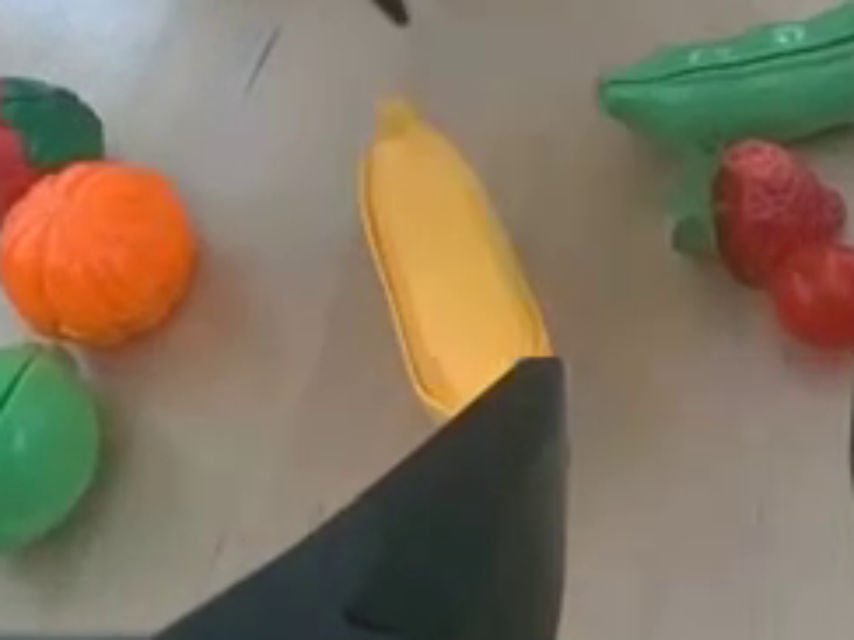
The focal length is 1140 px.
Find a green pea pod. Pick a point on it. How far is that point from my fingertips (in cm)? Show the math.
Where the fingertips would meet: pixel (708, 451), depth ~ 10.9 cm
Green pea pod: pixel (789, 82), depth ~ 29.0 cm
Forward = object depth - fingertip depth = 29.0 - 10.9 = 18.1 cm
Right of the fingertips ~ 3.8 cm
Down from the fingertips ~ -6.3 cm
Straight-line distance = sqrt(forward**2 + right**2 + down**2) = sqrt(18.1**2 + 3.8**2 + (-6.3)**2) = 19.5 cm
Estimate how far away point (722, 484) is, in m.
0.262
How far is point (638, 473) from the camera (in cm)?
26.8
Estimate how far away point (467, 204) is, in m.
0.282
